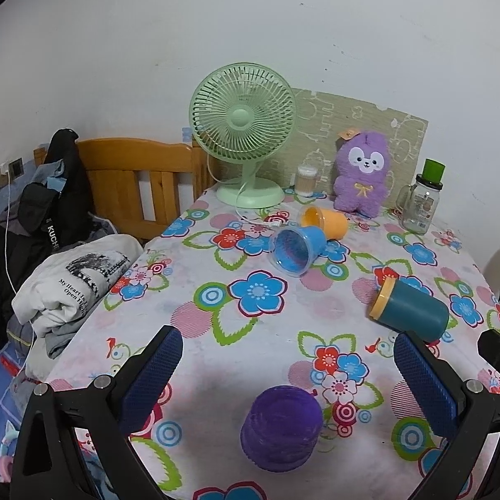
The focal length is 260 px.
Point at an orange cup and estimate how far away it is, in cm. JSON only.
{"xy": [323, 223], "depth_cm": 44.8}
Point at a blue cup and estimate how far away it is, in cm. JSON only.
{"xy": [294, 250], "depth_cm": 43.2}
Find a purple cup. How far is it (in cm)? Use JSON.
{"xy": [281, 428], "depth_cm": 14.5}
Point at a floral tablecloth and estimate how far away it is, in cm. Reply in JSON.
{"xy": [209, 331], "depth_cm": 29.9}
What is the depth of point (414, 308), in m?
0.303
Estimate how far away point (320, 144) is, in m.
0.645
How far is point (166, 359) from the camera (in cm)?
9.2
